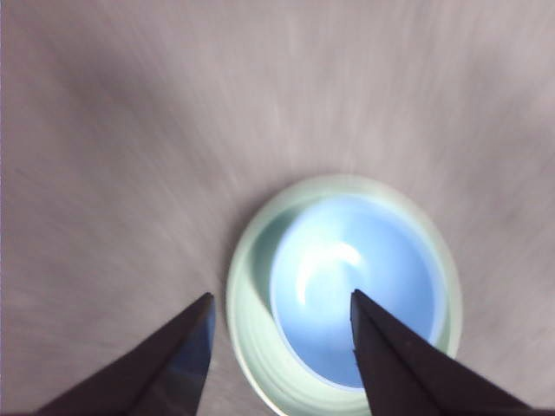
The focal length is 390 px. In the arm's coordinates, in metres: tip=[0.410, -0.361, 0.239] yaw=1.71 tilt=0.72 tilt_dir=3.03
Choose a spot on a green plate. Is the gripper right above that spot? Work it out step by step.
Green plate: pixel (293, 393)
Where the gripper would land: (233, 328)
Gap right in the image ≈ 0.050 m
Gap up in the image ≈ -0.048 m
Image right, in the arm's axes = (cos(yaw), sin(yaw)) = (cos(1.71), sin(1.71)) = (-0.139, 0.990)
Image up, in the arm's axes = (-sin(yaw), cos(yaw)) = (-0.990, -0.139)
Move = gap right · image right + gap up · image up = 0.050 · (-0.139, 0.990) + (-0.048) · (-0.990, -0.139) = (0.041, 0.056) m
New position = tip + move = (0.410, -0.361) + (0.041, 0.056) = (0.451, -0.305) m
Distance to move = √(0.041² + 0.056²) = 0.069 m
Lined up (within 0.02 m)? 0.069 ≥ 0.02, so no
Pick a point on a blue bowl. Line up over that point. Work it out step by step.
Blue bowl: pixel (349, 243)
Where the gripper would land: (233, 328)
Gap right in the image ≈ 0.102 m
Gap up in the image ≈ 0.073 m
Image right, in the arm's axes = (cos(yaw), sin(yaw)) = (cos(1.71), sin(1.71)) = (-0.139, 0.990)
Image up, in the arm's axes = (-sin(yaw), cos(yaw)) = (-0.990, -0.139)
Move = gap right · image right + gap up · image up = 0.102 · (-0.139, 0.990) + 0.073 · (-0.990, -0.139) = (-0.086, 0.091) m
New position = tip + move = (0.410, -0.361) + (-0.086, 0.091) = (0.324, -0.270) m
Distance to move = √((-0.086)² + 0.091²) = 0.125 m
Already lined up (within 0.02 m)? 0.125 ≥ 0.02, so no
